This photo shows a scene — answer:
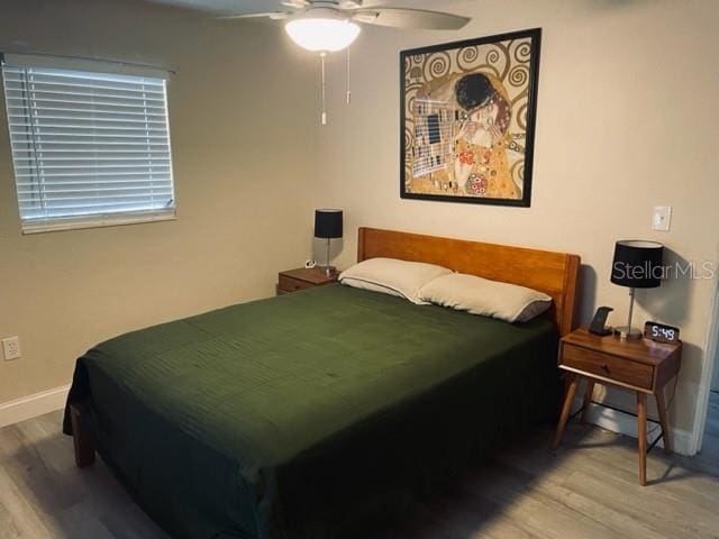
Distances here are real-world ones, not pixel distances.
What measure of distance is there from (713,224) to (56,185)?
10.9 ft

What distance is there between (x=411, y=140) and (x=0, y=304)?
2.55m

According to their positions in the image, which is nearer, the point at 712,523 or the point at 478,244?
the point at 712,523

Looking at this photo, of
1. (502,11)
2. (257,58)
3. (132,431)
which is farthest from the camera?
(257,58)

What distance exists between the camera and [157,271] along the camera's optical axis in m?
3.41

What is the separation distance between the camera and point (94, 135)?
302 cm

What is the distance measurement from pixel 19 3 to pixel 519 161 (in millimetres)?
2725

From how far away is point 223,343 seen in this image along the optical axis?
2.41 metres

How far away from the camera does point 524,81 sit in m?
2.91

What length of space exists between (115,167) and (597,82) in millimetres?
2688

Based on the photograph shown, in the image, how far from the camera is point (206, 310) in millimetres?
3723

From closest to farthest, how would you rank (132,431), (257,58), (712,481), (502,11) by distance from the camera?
(132,431) < (712,481) < (502,11) < (257,58)

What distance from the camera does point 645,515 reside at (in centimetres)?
221

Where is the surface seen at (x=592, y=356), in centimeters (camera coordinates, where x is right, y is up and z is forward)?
(109, -41, 249)

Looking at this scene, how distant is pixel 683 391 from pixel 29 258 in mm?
3460

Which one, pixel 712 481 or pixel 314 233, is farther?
pixel 314 233

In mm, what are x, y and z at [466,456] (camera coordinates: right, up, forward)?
(455, -793, 2264)

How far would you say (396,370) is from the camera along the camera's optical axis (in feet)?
6.99

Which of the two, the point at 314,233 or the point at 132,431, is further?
the point at 314,233

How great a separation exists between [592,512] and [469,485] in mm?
512

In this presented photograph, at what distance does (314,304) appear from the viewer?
3057 millimetres

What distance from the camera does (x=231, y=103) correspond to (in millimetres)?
3604

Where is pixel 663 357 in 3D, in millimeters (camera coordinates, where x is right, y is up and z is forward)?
(1347, -391, 2367)
